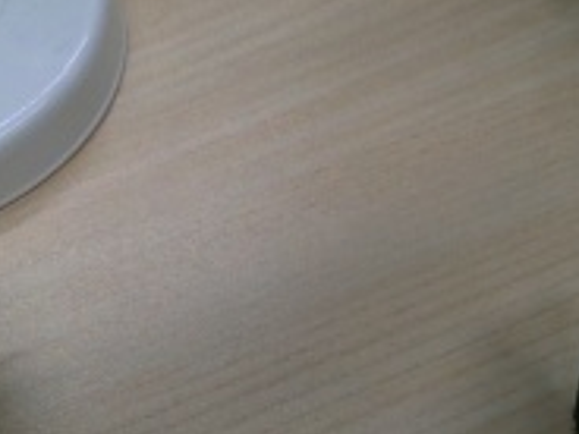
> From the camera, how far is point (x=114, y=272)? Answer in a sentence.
Point (x=114, y=272) sits 0.107 m from the camera.
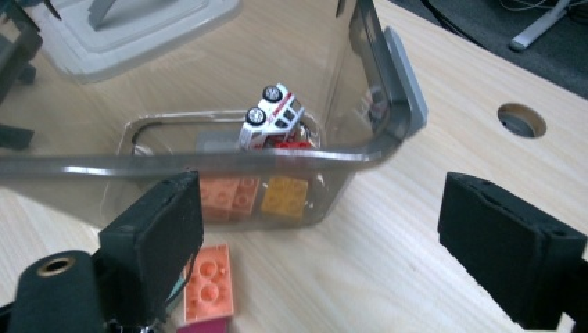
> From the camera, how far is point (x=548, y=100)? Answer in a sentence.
Point (x=548, y=100) sits 0.338 m from the camera.
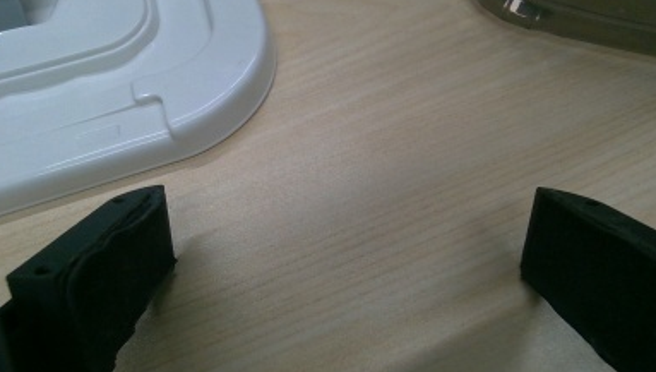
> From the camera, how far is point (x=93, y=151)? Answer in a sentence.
Point (x=93, y=151) sits 0.101 m from the camera.
